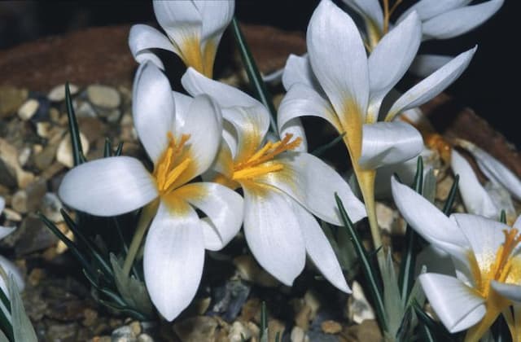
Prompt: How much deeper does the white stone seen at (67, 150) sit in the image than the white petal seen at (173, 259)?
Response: 95 millimetres.

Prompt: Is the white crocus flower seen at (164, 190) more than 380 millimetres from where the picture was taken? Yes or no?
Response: No.

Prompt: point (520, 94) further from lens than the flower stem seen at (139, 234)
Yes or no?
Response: Yes.

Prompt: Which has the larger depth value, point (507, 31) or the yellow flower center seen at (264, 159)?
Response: Point (507, 31).

